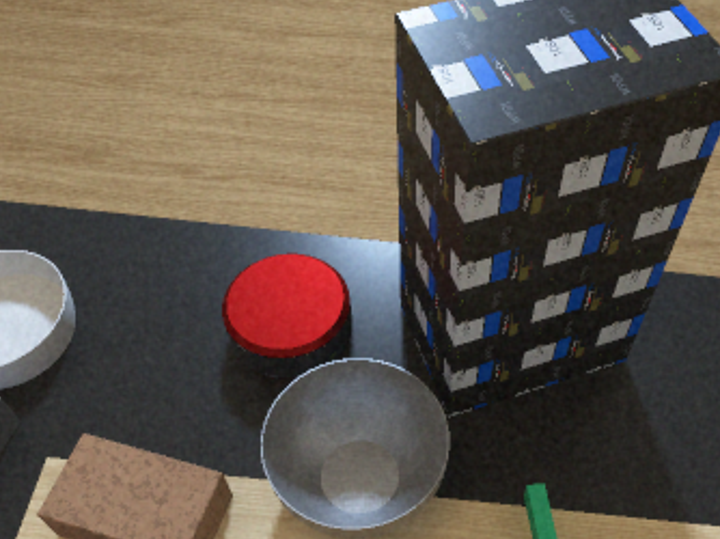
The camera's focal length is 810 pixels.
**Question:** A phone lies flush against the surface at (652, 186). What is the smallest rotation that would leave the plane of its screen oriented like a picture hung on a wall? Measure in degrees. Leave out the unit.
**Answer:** 0

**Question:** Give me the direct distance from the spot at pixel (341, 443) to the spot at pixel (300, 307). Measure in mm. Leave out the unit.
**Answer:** 93

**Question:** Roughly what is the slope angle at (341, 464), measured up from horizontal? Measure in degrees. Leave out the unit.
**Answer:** 0

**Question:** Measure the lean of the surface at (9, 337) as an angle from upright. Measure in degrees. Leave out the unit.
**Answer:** 90

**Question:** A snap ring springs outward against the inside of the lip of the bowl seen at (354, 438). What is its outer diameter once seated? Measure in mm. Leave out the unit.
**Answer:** 104

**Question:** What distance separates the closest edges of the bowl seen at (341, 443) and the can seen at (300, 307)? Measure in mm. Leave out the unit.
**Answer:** 29

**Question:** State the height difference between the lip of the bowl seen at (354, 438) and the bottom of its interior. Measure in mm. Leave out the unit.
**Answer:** 51

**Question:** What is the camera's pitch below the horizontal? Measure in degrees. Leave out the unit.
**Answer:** 51

